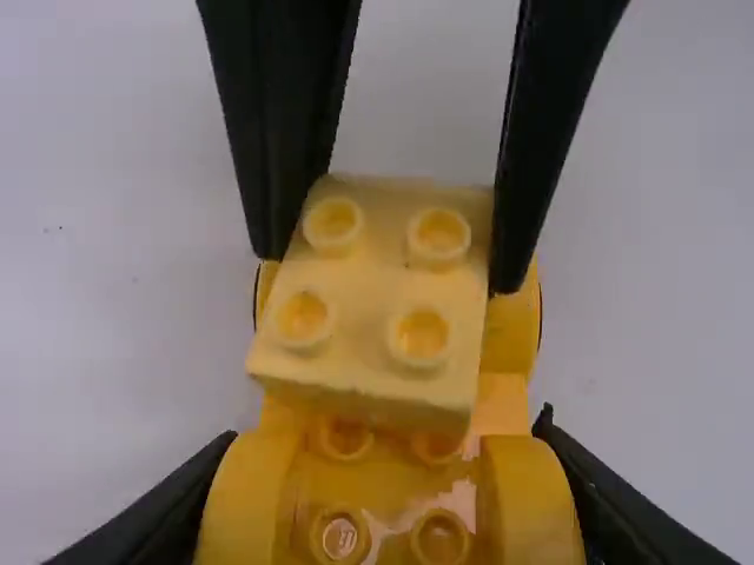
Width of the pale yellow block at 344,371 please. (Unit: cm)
Close to 3.5 cm.
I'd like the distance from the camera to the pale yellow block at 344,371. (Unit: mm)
71 mm, roughly.
